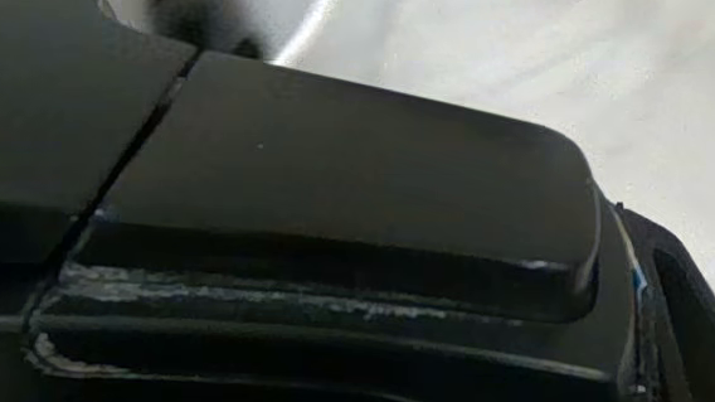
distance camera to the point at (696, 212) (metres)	0.27
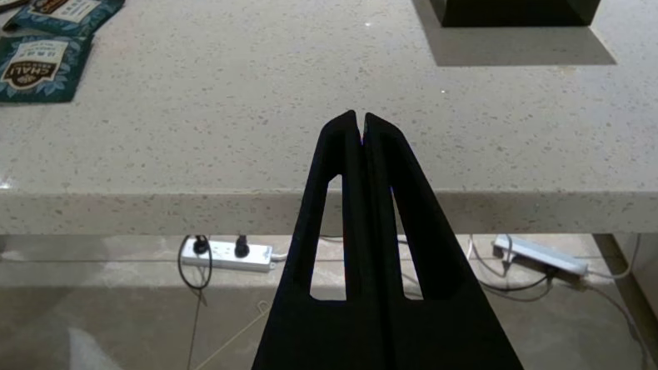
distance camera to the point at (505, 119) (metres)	0.38
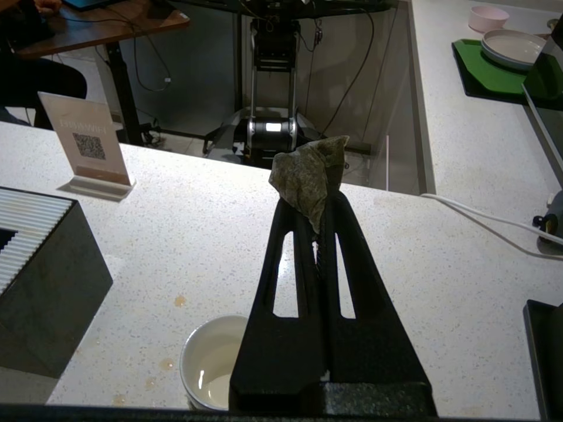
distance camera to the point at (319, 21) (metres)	1.39
